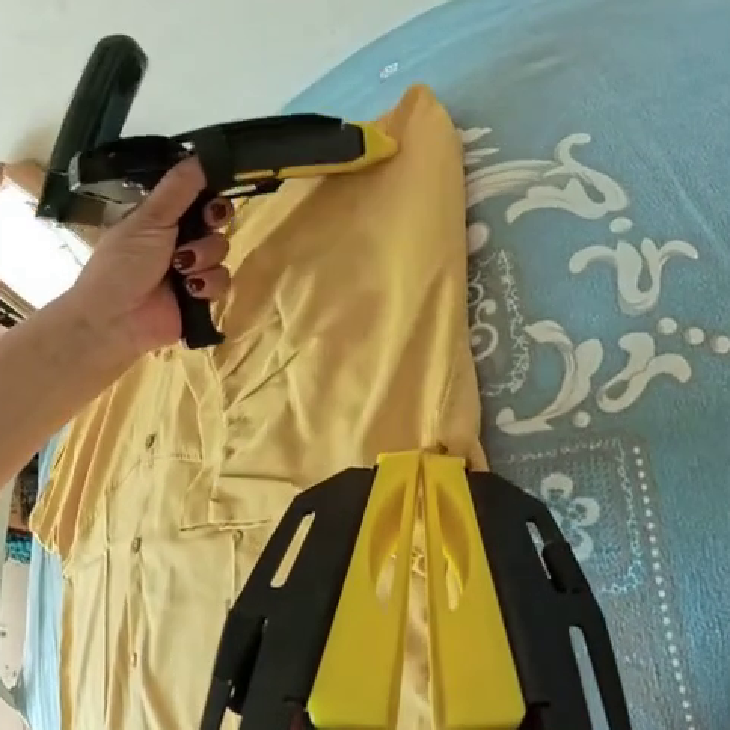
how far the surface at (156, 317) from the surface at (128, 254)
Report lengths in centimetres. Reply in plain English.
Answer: The straight-line distance between the surface at (156, 317) and the surface at (128, 254) is 4.0 centimeters.
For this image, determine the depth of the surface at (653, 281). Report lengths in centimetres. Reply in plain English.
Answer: The scene depth at the surface at (653, 281) is 15.3 centimeters.
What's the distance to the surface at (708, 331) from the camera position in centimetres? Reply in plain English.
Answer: Looking through the camera, the surface at (708, 331) is about 13.0 centimeters away.
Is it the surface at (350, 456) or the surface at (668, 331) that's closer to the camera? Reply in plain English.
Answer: Between the surface at (350, 456) and the surface at (668, 331), the one that comes first in depth is the surface at (668, 331).
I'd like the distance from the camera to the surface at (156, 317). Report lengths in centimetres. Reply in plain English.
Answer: The camera sees the surface at (156, 317) at a depth of 22.4 centimeters.
